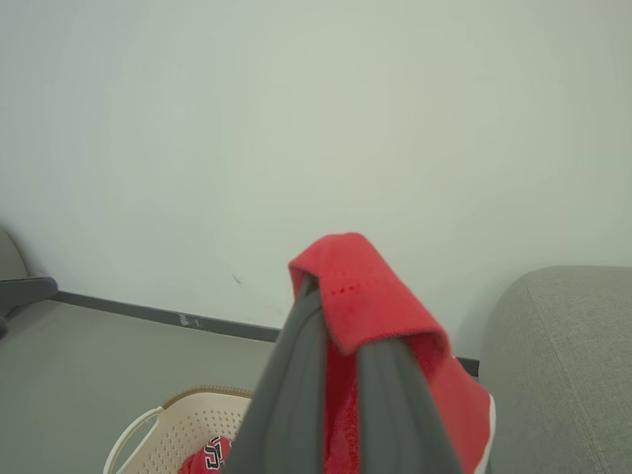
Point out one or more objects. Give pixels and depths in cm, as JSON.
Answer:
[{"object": "cloth", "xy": [367, 295], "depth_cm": 7.7}]

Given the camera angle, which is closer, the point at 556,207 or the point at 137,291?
the point at 556,207

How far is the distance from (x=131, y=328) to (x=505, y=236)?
0.941 m

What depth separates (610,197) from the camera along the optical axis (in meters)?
0.440

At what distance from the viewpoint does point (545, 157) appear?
44.7cm

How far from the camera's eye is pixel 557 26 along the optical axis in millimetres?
377

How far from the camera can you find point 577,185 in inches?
17.67

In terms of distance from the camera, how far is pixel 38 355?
824 mm

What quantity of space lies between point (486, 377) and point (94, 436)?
722 millimetres

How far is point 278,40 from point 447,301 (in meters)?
0.535

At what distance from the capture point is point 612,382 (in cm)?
27.2

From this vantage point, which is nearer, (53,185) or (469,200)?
(469,200)

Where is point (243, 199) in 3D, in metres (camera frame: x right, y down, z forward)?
(-0.142, -0.074, 0.654)

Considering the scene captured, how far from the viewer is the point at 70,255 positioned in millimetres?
931

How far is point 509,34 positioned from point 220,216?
22.75 inches

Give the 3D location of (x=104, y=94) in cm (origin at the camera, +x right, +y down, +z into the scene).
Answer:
(-42.2, -28.5, 65.0)

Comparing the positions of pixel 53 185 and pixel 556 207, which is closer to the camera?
pixel 556 207

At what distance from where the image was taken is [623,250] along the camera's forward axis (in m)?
0.463
